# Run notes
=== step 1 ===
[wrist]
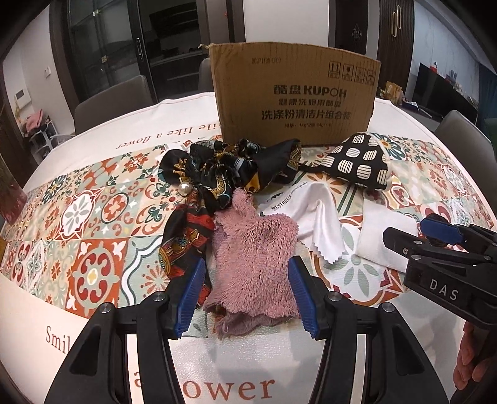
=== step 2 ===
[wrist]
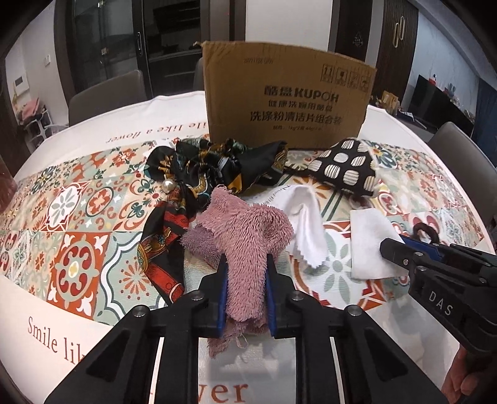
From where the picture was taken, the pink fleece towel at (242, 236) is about 107 mm away.
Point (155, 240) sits 154 mm from the camera.
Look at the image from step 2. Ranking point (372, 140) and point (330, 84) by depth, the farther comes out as point (372, 140).
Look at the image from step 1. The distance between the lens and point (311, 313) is 70 mm.
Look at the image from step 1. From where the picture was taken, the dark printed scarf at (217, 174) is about 181 mm away.
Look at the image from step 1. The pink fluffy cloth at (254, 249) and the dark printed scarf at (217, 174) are 87 mm apart.
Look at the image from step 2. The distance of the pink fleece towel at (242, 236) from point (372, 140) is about 382 mm.
